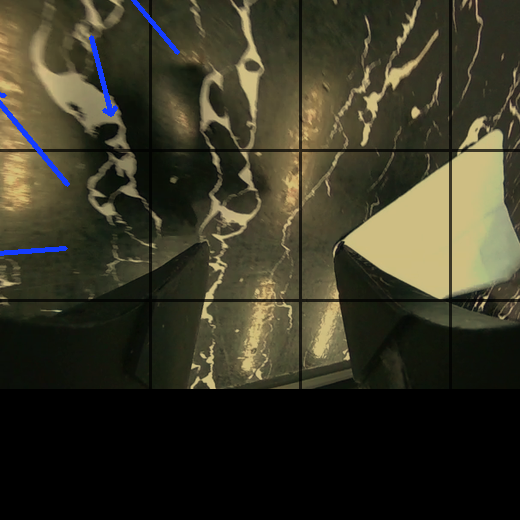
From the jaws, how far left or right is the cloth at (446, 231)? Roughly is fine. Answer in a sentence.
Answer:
The lateral offset of the cloth at (446, 231) from the gripper fingertips is 127 millimeters to the right.
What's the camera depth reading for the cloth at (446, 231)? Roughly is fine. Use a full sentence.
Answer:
The distance between the camera and the cloth at (446, 231) comes out to 244 millimeters.
